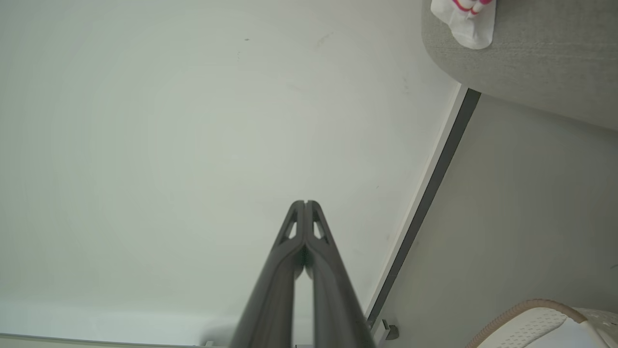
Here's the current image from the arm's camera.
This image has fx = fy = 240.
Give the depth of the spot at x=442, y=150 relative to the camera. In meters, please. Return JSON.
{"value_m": 0.66}
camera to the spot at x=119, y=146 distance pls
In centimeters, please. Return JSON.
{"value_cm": 60}
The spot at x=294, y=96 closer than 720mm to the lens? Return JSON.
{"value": true}
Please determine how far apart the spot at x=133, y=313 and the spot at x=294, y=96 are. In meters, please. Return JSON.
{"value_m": 1.07}
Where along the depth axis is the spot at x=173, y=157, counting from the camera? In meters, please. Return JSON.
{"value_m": 0.63}
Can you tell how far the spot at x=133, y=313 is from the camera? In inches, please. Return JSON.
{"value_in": 37}
